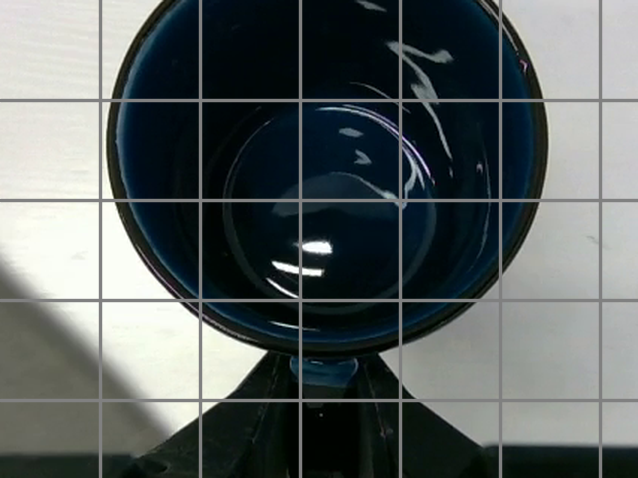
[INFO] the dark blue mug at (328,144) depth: 0.171 metres
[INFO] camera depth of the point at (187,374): 0.259 metres
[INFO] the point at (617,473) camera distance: 0.032 metres
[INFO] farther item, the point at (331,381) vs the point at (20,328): the point at (20,328)
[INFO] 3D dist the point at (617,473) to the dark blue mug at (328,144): 0.145 metres
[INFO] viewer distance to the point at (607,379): 0.265 metres
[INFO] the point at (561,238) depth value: 0.271 metres
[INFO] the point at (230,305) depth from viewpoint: 0.126 metres
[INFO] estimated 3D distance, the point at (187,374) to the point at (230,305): 0.147 metres
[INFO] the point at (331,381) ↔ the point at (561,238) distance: 0.187 metres
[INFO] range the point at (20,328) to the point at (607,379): 0.266 metres
